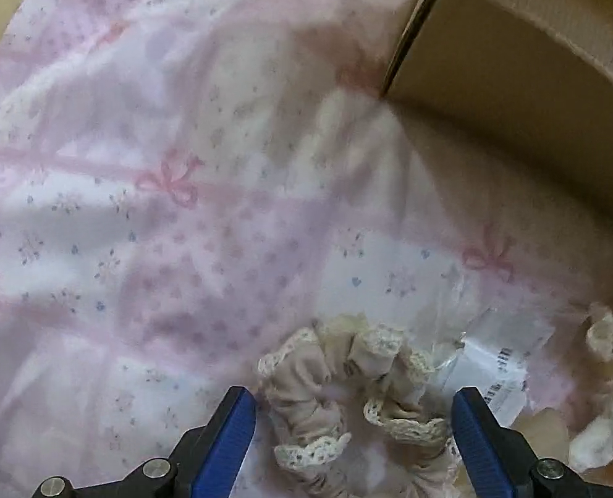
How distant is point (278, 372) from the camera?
10.7 centimetres

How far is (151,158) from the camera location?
5.14 inches

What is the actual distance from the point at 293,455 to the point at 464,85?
0.414 ft

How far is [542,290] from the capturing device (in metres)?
0.133

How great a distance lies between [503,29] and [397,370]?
0.094 m

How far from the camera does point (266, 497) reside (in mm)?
105

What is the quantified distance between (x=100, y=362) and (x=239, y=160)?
0.278ft

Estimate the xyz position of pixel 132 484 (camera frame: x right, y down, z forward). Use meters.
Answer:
(-0.040, 0.049, 0.065)

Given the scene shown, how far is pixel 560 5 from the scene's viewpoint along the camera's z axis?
5.66 inches

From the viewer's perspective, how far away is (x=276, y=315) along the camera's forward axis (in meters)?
0.122

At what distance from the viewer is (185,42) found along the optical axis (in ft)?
0.442

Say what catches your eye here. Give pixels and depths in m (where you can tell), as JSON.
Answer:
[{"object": "cardboard box", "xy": [573, 119], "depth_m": 0.087}, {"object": "label", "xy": [487, 359], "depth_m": 0.115}, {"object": "beige lace-trimmed scrunchie", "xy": [357, 416]}]

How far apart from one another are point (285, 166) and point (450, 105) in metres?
0.066

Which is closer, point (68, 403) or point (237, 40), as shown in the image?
point (68, 403)

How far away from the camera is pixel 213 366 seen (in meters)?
0.118

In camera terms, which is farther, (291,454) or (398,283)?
(398,283)

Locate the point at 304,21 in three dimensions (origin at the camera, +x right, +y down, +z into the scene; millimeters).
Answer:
(-4, -96, 140)
